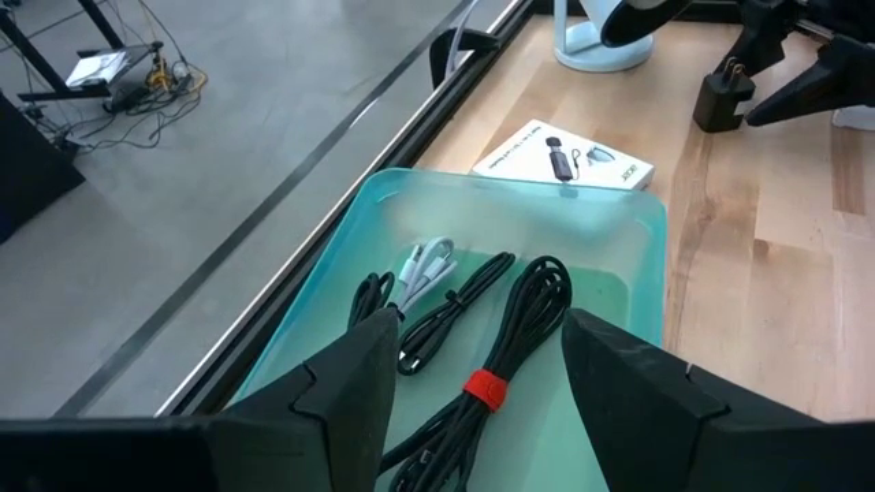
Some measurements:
How far apart sideways are the gripper tips and the teal tray near x=624, y=260, and in what direction? Give it in centimetres.
Right 11.3 centimeters
